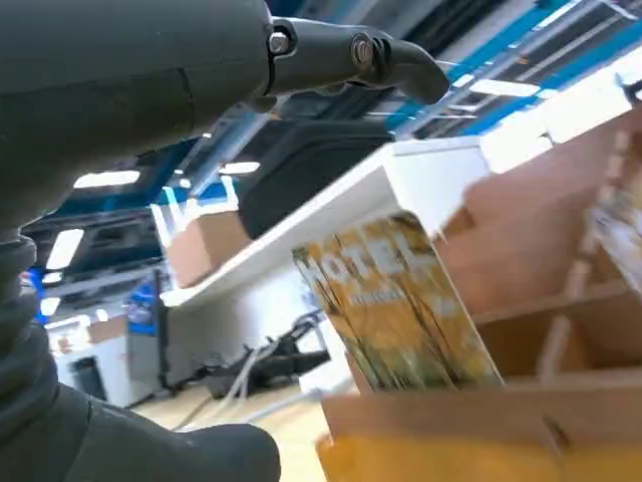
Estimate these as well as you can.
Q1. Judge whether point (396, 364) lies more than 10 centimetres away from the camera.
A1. yep

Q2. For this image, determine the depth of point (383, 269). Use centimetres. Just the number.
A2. 11

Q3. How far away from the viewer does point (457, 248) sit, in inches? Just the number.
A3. 8

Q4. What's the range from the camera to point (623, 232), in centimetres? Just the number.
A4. 10

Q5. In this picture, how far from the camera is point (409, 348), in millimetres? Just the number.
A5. 124

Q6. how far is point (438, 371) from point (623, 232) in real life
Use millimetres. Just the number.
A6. 59

